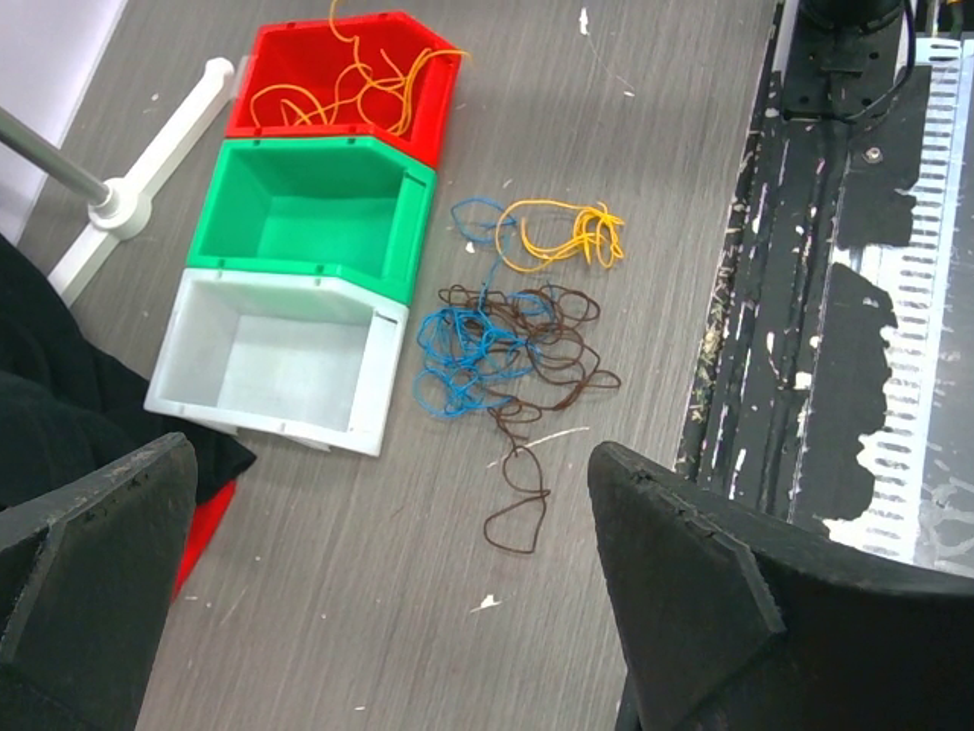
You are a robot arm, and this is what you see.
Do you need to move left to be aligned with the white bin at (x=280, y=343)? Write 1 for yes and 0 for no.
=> 1
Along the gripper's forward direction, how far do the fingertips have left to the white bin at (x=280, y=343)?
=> 12.1 in.
